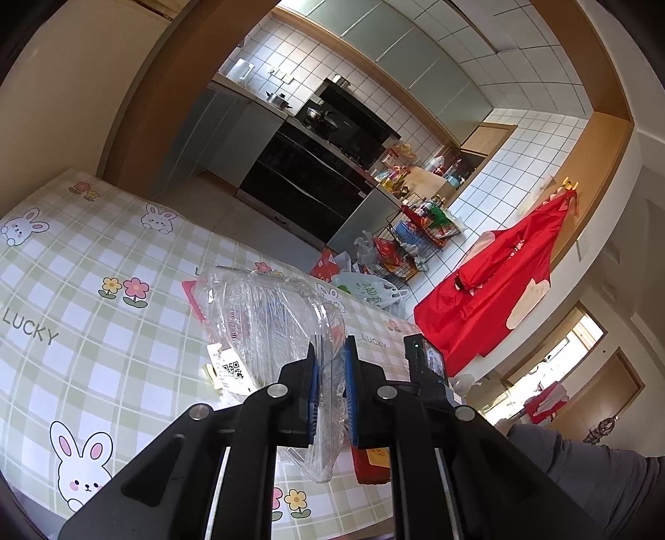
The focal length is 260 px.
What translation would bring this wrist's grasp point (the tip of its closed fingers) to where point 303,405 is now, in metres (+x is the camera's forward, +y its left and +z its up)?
(-0.062, 0.008, -0.003)

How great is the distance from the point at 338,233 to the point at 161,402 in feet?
6.801

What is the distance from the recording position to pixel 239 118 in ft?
5.305

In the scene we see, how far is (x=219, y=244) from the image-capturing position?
51.7cm

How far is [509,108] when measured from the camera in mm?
1615

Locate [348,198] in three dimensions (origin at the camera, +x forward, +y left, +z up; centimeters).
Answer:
(209.6, -15.5, 65.5)

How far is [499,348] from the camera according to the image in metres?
1.103

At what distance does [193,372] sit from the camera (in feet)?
0.899

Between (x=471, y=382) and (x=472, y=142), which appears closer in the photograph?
(x=471, y=382)

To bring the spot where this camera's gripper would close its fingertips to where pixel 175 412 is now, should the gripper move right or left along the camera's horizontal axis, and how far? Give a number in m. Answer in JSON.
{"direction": "left", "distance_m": 0.174}

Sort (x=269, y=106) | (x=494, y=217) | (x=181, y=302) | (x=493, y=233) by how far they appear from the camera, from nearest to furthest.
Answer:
1. (x=181, y=302)
2. (x=493, y=233)
3. (x=494, y=217)
4. (x=269, y=106)

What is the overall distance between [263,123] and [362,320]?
1.737m

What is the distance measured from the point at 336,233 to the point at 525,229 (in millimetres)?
1572

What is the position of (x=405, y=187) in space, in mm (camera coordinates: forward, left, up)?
(2230, -702, 832)

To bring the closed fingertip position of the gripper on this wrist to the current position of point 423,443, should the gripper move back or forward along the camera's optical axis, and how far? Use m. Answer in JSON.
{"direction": "back", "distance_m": 0.081}

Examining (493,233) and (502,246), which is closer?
(502,246)

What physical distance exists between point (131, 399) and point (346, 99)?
2546 millimetres

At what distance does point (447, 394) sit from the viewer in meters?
0.257

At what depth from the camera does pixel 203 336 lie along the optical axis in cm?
32.7

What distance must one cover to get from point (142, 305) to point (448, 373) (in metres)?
1.117

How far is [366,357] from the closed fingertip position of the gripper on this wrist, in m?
0.469

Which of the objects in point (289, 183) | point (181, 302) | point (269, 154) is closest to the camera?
point (181, 302)

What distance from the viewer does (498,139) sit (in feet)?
5.300

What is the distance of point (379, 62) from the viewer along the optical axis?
1.622m

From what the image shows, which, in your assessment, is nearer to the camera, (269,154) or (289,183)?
(269,154)

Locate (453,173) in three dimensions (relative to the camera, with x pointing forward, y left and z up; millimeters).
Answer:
(1927, -1077, 896)

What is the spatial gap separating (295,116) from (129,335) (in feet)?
7.869
